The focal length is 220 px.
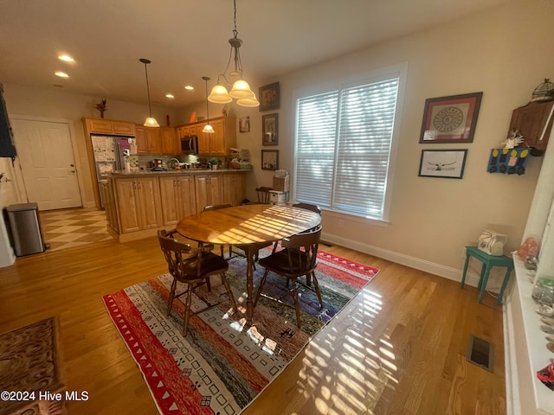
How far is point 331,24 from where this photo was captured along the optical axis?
7.75ft

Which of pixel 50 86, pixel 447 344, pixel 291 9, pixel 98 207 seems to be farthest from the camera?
pixel 98 207

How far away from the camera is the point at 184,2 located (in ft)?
6.76

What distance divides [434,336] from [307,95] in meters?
3.42

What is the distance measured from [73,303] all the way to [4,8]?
2.95 m

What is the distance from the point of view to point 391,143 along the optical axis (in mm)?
2793

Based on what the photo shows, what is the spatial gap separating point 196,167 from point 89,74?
7.89 feet

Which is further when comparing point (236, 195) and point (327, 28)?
point (236, 195)

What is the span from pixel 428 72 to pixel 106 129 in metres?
6.67

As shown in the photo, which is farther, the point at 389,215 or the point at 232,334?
the point at 389,215

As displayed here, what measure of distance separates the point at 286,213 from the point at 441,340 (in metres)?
1.67

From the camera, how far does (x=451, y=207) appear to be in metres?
2.46

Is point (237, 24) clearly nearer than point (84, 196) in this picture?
Yes

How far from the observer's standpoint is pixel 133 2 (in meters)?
2.07

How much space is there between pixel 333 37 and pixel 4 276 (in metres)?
4.69

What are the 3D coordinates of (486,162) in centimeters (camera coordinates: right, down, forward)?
(211, -45, 221)

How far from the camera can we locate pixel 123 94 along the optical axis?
521cm

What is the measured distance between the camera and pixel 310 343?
5.34ft

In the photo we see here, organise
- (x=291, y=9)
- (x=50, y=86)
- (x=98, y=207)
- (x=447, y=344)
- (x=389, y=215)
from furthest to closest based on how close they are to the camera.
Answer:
(x=98, y=207) > (x=50, y=86) > (x=389, y=215) > (x=291, y=9) > (x=447, y=344)

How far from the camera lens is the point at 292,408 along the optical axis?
1201mm

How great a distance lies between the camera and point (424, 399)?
1.26 metres

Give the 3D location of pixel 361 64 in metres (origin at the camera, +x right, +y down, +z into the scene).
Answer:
(1.12, -1.90, 2.91)

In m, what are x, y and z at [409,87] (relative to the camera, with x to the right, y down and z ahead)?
(1.55, -1.41, 2.57)
